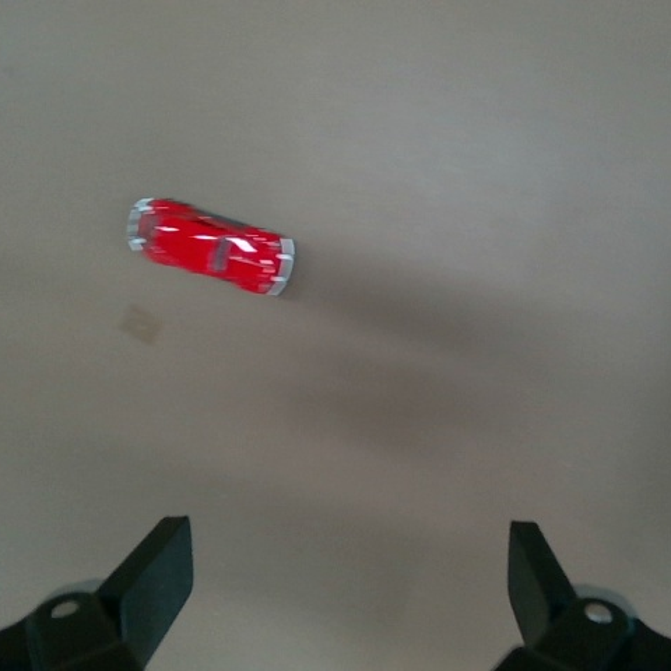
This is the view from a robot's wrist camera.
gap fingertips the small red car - 0.274 metres
